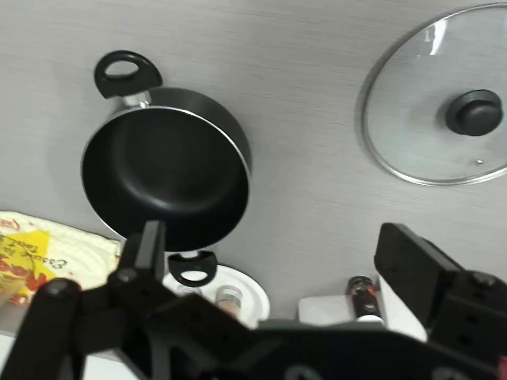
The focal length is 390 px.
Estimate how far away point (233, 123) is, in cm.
54.7
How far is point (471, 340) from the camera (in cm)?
8.5
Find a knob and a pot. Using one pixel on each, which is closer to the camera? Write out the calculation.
Knob: at (474, 113), depth: about 47.8 cm
Pot: at (165, 166), depth: about 64.9 cm
Depths: 47.8 < 64.9
Closer to the camera: knob
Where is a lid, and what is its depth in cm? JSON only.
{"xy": [448, 113], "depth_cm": 50.9}
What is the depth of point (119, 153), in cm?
63.9
